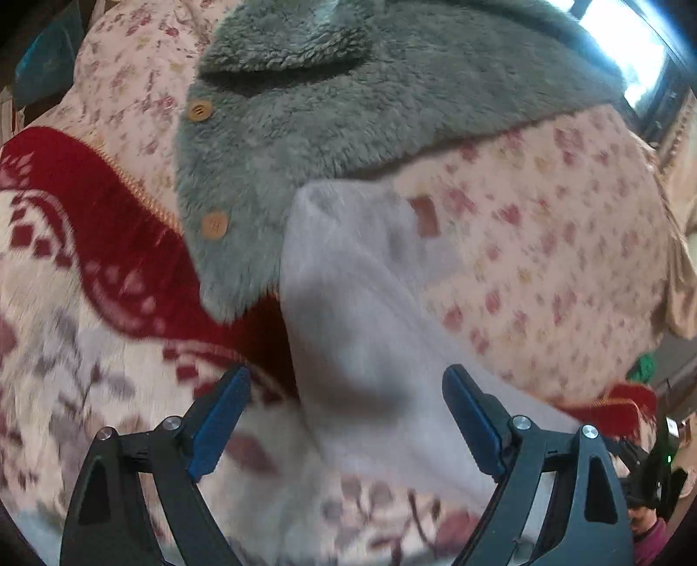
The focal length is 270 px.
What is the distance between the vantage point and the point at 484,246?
0.912 ft

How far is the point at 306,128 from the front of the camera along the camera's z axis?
0.618 feet

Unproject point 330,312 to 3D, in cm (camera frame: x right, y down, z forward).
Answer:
(-1.1, 1.4, 19.6)

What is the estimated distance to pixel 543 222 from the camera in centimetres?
26.8

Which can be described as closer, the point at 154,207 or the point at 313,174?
the point at 313,174

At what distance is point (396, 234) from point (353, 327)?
0.083m

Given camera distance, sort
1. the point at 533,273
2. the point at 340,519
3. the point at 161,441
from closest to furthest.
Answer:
1. the point at 161,441
2. the point at 340,519
3. the point at 533,273

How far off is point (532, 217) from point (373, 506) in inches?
14.32

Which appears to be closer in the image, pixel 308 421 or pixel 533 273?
pixel 308 421

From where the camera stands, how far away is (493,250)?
0.917 feet

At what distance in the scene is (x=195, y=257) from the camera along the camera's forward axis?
230mm

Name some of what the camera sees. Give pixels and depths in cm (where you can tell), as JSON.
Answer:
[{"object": "red-and-white patterned blanket", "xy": [100, 244]}, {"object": "pant leg", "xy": [362, 305], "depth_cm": 20.3}, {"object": "grey fleece jacket", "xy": [349, 109], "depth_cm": 18.1}]

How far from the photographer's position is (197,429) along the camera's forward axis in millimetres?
67

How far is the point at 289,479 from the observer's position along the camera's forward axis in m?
0.182

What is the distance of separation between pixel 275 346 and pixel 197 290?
0.100 metres

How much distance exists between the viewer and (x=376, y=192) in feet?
0.666

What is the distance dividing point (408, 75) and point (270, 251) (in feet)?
0.681

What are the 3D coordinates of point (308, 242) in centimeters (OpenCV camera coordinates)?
(-2.7, -3.5, 18.6)
